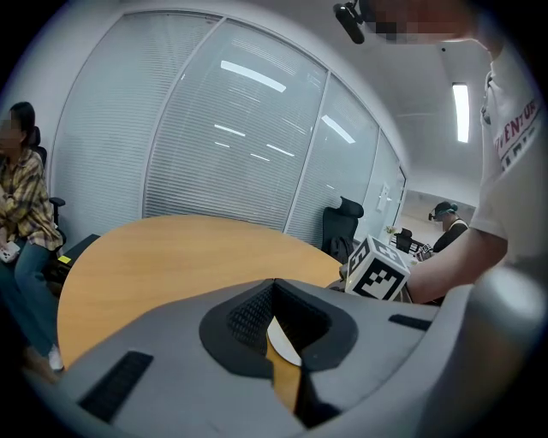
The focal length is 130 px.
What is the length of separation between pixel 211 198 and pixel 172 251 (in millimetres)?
522

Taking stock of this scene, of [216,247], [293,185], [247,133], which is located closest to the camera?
[216,247]

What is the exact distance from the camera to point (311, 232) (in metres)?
1.22

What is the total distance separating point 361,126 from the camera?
45.06 inches

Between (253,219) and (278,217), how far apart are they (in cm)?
20.6

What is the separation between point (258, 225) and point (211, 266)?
59.6cm

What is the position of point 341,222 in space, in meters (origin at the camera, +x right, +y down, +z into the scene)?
(0.669, 0.056, 1.194)

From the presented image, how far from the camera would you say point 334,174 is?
114.5cm

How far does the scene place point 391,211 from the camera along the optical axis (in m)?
2.13

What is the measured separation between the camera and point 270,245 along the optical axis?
0.64m

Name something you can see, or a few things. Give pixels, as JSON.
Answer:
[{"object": "plate", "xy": [280, 340]}]

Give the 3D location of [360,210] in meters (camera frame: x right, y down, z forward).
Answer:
(0.878, -0.064, 1.156)

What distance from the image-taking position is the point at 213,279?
30.1 centimetres

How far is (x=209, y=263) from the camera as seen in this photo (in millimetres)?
360

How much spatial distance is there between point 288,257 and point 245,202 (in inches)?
20.71

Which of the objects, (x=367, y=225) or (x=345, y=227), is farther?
(x=367, y=225)

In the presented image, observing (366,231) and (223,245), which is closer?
(223,245)

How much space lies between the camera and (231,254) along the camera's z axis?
1.469ft
